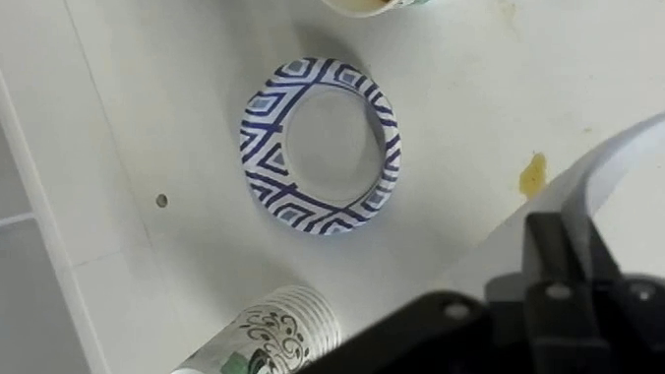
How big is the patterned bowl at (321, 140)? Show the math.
Real size ≈ 14.9 cm
Edge pixels: (296, 61), (344, 232)
Apparent size = √((344 - 296)² + (232 - 61)²) = 178 px
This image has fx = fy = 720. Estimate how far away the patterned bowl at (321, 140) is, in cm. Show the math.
Distance from the camera = focal length × real size / apparent size = 720 × 14.9 / 178 = 60.3 cm
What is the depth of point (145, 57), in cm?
69.1
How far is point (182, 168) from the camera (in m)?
0.702
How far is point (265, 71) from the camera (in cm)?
65.3
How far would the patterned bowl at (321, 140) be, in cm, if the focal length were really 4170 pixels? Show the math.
Distance from the camera = focal length × real size / apparent size = 4170 × 14.9 / 178 = 349.1 cm
